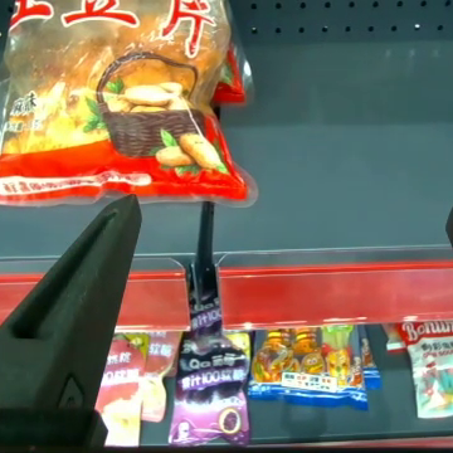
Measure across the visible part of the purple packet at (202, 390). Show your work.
Real size ≈ 10.0 cm
Edge pixels: (176, 390), (243, 390)
Apparent size = 243 - 176 = 67 px
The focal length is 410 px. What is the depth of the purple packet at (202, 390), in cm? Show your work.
Depth = focal length * real size / apparent size = 410 * 10.0 / 67 = 61.2 cm
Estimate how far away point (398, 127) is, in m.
0.332
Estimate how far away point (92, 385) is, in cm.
8.8
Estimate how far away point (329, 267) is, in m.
0.237
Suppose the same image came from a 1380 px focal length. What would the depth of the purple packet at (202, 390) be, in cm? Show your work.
Depth = focal length * real size / apparent size = 1380 * 10.0 / 67 = 206.0 cm
